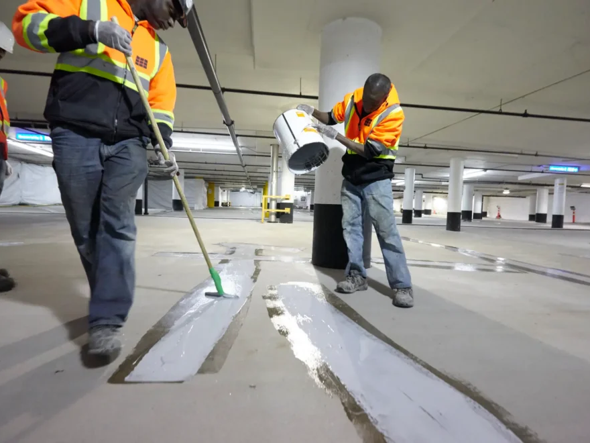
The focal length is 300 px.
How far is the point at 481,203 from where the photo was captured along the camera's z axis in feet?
88.5

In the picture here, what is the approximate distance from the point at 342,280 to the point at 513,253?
11.9 ft

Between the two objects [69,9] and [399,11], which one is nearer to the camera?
[69,9]

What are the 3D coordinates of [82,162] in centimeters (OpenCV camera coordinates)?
(-80, -22, 114)

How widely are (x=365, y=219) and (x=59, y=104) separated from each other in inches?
85.4

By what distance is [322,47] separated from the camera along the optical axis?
320 centimetres

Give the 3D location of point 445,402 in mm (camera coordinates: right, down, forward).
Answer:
(466, 559, 938)

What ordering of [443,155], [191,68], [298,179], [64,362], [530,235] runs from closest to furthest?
[64,362], [191,68], [530,235], [443,155], [298,179]

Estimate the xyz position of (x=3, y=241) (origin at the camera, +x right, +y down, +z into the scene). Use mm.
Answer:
(-3825, 259, 3985)

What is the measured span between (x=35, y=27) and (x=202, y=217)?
35.1ft

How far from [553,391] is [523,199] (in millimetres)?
33420

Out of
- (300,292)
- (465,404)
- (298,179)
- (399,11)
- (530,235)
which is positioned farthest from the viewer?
(298,179)

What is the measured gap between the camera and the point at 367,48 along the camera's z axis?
9.83ft

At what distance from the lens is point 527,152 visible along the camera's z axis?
33.2 feet

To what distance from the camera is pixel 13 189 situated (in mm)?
14472

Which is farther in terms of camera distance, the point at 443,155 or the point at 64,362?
the point at 443,155

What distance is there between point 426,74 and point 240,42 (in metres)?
2.93

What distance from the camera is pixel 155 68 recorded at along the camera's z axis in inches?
52.3

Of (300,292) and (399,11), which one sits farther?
(399,11)

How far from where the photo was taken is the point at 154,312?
63.5 inches

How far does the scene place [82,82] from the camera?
1110 mm

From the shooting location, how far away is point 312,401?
0.92 meters

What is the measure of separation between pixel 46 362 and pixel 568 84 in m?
7.11
